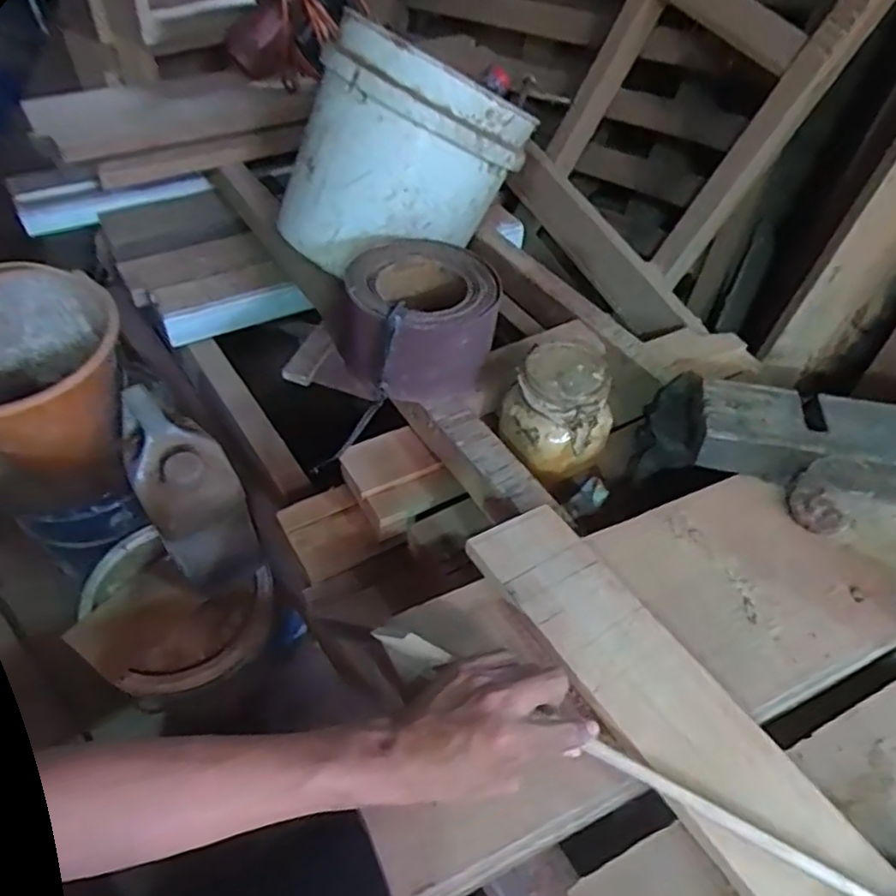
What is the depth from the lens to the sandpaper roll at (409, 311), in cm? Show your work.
Edges: (338, 320), (497, 320)
Physical size across the line of sight ≈ 18.8 cm
Size in the image = 497 − 338 = 159 px
Focal length ≈ 670 px
Distance = focal length × physical size ÷ size in the image = 670 × 18.8 ÷ 159 = 79.2 cm
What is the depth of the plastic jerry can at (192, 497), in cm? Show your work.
Edges: (131, 386), (238, 578)
Physical size across the line of sight ≈ 29.8 cm
Size in the image = √((238 − 131)² + (578 − 386)²) = 220 px
Distance = focal length × physical size ÷ size in the image = 670 × 29.8 ÷ 220 = 90.8 cm
